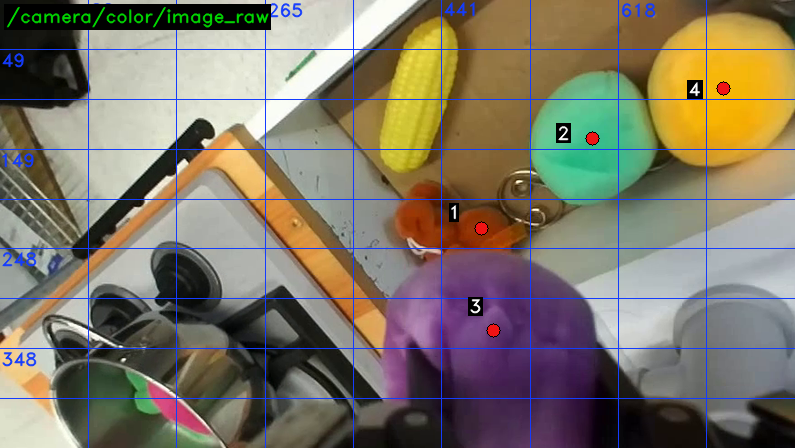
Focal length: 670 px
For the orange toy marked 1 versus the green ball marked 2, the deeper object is the orange toy.
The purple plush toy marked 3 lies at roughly 157 millimetres from the camera.
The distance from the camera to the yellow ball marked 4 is 316 millimetres.
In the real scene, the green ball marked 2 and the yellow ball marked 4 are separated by 69 millimetres, point to point.
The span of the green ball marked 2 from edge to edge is 67 millimetres.
